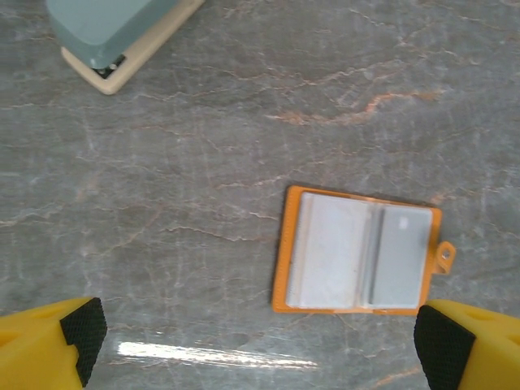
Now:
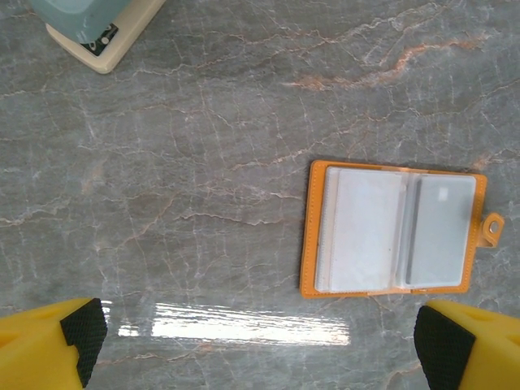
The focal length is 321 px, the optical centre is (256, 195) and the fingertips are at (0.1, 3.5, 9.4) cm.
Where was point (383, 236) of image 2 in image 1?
[350, 258]
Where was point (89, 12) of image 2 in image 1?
[106, 45]
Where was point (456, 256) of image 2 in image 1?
[414, 280]
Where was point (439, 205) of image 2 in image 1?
[399, 233]
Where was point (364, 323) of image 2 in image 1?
[330, 340]
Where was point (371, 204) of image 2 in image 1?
[340, 228]
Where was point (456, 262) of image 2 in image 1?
[414, 286]
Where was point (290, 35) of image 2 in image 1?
[276, 75]
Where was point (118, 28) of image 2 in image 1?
[126, 57]
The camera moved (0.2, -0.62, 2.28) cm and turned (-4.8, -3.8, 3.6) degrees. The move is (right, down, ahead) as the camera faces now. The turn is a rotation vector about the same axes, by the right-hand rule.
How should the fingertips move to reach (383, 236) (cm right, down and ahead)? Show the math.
Match in image 1: (350, 258)
Lens distortion: small
With the camera's turn undone = (350, 258) rotated by (4.8, 3.8, -3.6) degrees = (375, 225)
Disparity in y = 225 − 236 = -11 px
Pixels from centre = 225 − 195 = 30 px
Depth = (focal length × move down − pixels from centre × move ahead) ÷ disparity = (321 × (-0.62) − 30 × 2.28) ÷ (-11) = (-199.02 − 68.4) ÷ (-11) = -267.42 ÷ (-11) = 24.3 cm
Right of the camera ≈ 9.8 cm
Down from the camera ≈ 3.1 cm
Offset = (right, down, depth) − fingertips = (9.8, 3.1, 24.3) − (0.1, 3.5, 9.4) = (9.7, -0.4, 14.9) cm
Between the fingers? no
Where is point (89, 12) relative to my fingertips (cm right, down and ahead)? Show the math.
Match in image 1: (106, 45)
Lens distortion: small
With the camera's turn undone = (106, 45) rotated by (4.8, 3.8, -3.6) degrees = (116, 25)
Disparity in x = 116 − 89 = 27 px
Pixels from centre = 116 − 256 = -140 px
Depth = (focal length × move right − pixels from centre × move ahead) ÷ disparity = (321 × 0.2 − (-140) × 2.28) ÷ 27 = (64.2 − (-319.2)) ÷ 27 = 383.4 ÷ 27 = 14.2 cm
Right of the camera ≈ -7.5 cm
Down from the camera ≈ -8.2 cm
Offset = (right, down, depth) − fingertips = (-7.5, -8.2, 14.2) − (0.1, 3.5, 9.4) = (-7.6, -11.7, 4.8) cm
Between the fingers? no
